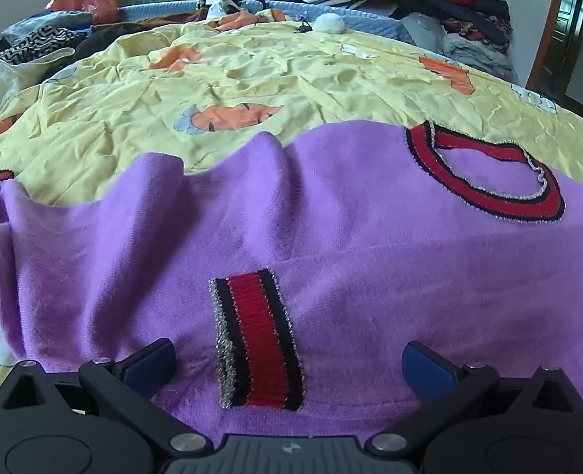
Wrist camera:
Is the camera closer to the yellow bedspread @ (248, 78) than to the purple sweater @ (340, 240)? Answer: Nope
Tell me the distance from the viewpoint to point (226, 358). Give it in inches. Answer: Approximately 5.4 in
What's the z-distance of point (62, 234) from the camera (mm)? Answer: Approximately 182 mm
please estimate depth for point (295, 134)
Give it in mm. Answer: Approximately 273 mm
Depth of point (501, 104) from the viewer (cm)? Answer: Approximately 40.6 cm
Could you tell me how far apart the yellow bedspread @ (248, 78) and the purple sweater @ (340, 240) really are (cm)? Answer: Approximately 25.8 cm
